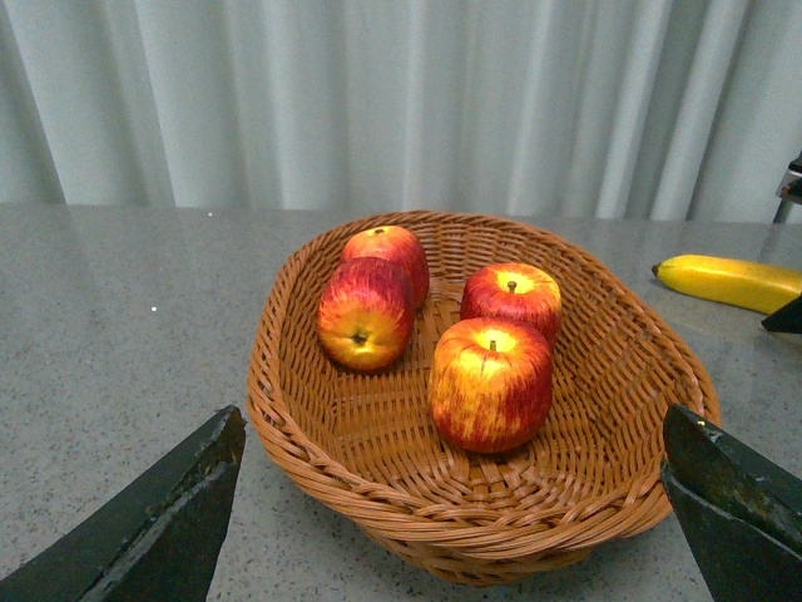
To center the gripper on the apple basket @ (375, 464), go left or right?
Left.
In the image seen by the wrist camera, must the arm shift upward or downward to aim at the apple basket @ (375, 464)?
Down.
How far must you still advance to be level with the apple basket @ (375, 464) in millimeters?
112 mm.
